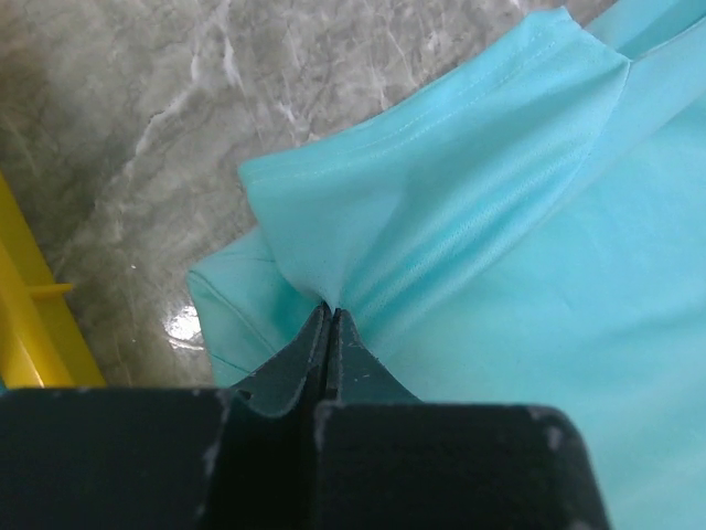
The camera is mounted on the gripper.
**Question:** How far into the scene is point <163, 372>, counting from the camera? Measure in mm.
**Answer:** 190 mm

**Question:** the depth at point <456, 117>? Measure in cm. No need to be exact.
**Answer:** 21 cm

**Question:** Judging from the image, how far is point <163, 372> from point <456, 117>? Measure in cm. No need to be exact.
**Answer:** 18 cm

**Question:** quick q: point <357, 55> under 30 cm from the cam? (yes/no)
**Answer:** yes

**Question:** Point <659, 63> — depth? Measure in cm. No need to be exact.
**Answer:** 21 cm

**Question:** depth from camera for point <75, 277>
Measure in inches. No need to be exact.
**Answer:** 7 in

